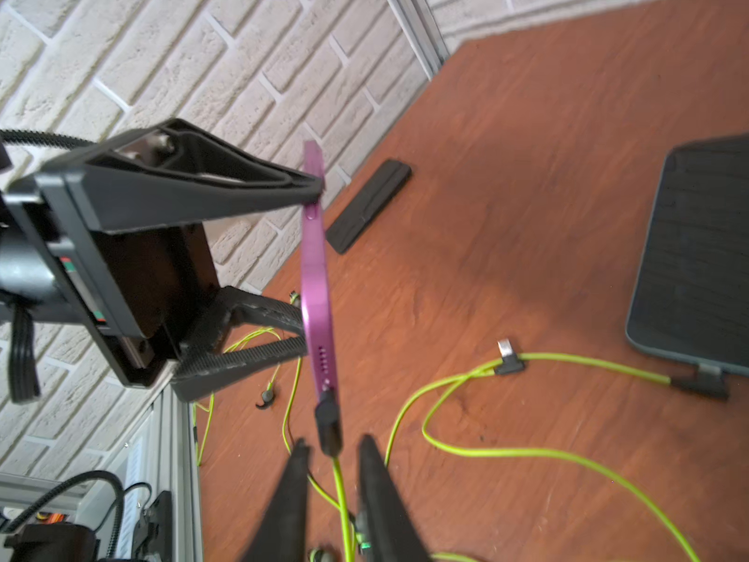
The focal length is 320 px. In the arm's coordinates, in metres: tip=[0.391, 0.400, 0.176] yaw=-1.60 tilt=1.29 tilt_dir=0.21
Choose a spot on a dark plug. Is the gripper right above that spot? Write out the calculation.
Dark plug: pixel (327, 423)
Where the gripper would land: (509, 519)
Gap right in the image ≈ 0.000 m
Gap up in the image ≈ 0.008 m
Image right, in the arm's axes = (cos(yaw), sin(yaw)) = (cos(-1.60), sin(-1.60)) = (-0.029, -1.000)
Image up, in the arm's axes = (-sin(yaw), cos(yaw)) = (1.000, -0.029)
Move = gap right * image right + gap up * image up = 0.000 * (-0.029, -1.000) + 0.008 * (1.000, -0.029) = (0.008, 0.000) m
Target = tip + move = (0.391, 0.400) + (0.008, 0.000) = (0.399, 0.400) m
Length of the move = sqrt(0.008^2 + 0.000^2) = 0.008 m
Lined up (within 0.02 m)? 0.008 < 0.02, so yes
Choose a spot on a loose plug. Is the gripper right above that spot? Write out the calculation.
Loose plug: pixel (507, 359)
Where the gripper would land: (509, 519)
Gap right in the image ≈ 0.031 m
Gap up in the image ≈ 0.082 m
Image right, in the arm's axes = (cos(yaw), sin(yaw)) = (cos(-1.60), sin(-1.60)) = (-0.029, -1.000)
Image up, in the arm's axes = (-sin(yaw), cos(yaw)) = (1.000, -0.029)
Move = gap right * image right + gap up * image up = 0.031 * (-0.029, -1.000) + 0.082 * (1.000, -0.029) = (0.081, -0.033) m
Target = tip + move = (0.391, 0.400) + (0.081, -0.033) = (0.472, 0.367) m
Length of the move = sqrt(0.081^2 + (-0.033)^2) = 0.087 m
Lined up (within 0.02 m)? 0.087 >= 0.02, so no
